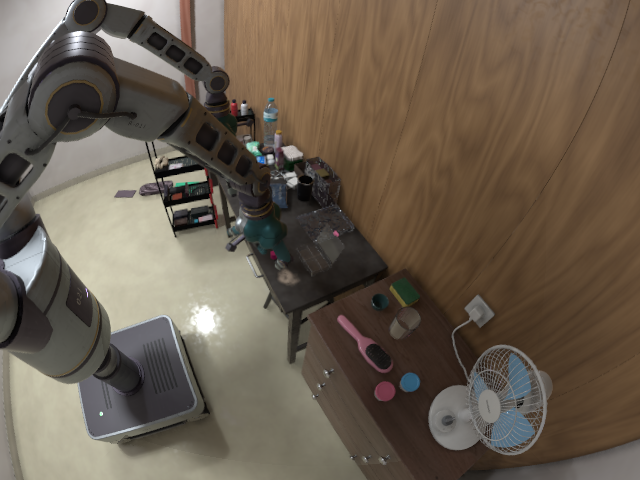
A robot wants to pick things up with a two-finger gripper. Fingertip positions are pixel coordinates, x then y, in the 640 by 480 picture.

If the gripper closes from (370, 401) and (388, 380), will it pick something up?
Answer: Yes

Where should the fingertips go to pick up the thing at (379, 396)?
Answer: [[375, 382], [389, 403]]

